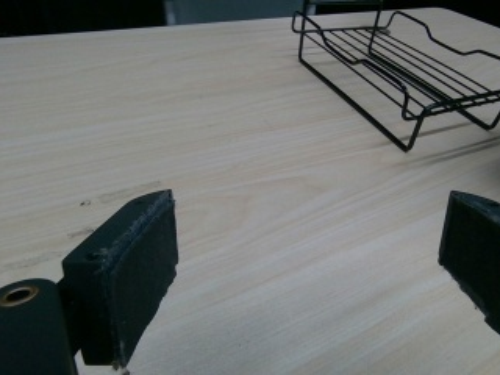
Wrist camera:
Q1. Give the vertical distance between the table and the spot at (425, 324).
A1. 0.0 cm

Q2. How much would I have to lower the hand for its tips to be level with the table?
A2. 8.3 cm

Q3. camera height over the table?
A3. 16.4 cm

